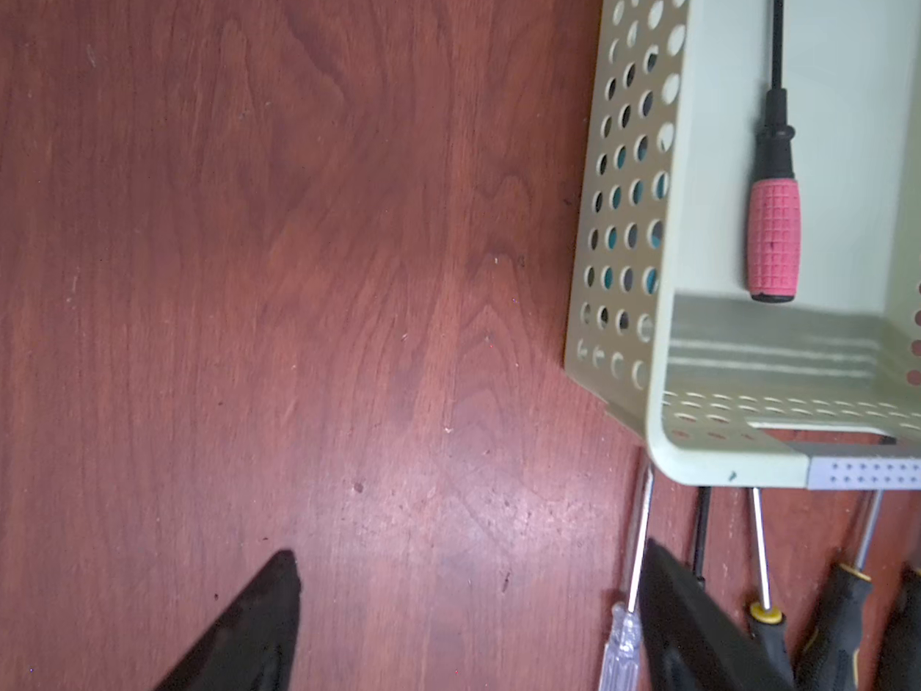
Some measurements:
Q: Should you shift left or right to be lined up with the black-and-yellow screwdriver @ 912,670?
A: right
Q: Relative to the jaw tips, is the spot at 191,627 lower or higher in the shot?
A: lower
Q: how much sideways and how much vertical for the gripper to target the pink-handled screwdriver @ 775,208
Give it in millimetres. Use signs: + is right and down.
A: 142, -9
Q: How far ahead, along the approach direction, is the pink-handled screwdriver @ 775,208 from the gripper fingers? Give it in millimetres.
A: 161
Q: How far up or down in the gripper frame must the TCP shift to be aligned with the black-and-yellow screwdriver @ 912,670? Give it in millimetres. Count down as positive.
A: 218
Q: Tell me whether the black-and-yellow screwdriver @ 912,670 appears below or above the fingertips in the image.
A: below
